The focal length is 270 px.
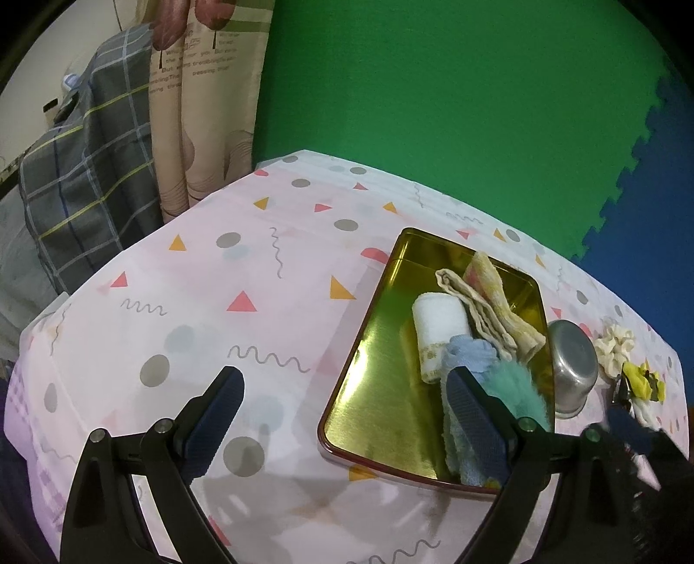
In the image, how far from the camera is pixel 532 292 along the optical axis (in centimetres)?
25.3

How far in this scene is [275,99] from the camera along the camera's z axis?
1.591ft

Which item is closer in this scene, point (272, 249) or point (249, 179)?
point (272, 249)

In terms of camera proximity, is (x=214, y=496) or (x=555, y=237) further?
(x=555, y=237)

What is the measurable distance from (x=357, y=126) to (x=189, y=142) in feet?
1.048

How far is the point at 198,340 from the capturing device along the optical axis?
21.1 centimetres

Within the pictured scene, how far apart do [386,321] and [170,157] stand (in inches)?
17.79

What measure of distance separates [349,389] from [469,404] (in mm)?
130

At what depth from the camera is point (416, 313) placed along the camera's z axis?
0.235m

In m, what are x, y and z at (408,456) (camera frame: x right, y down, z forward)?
(0.049, 0.123, 0.173)

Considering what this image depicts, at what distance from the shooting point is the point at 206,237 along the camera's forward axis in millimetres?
302

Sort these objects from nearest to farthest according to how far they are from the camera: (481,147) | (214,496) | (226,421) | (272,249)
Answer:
(226,421) < (214,496) < (272,249) < (481,147)

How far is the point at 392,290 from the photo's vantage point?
0.920 feet

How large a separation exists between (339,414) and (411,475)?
7.7 cm

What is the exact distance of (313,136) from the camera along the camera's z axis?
0.513m

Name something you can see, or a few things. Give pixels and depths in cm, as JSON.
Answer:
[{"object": "folded cream-and-orange cloth", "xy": [490, 303], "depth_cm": 21.1}, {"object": "white rolled towel", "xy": [440, 323], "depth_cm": 22.2}, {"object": "light blue cloth", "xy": [466, 355], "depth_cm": 17.5}]

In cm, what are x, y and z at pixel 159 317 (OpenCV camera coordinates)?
(-18.3, 2.3, 21.8)

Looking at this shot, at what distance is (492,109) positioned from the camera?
320mm
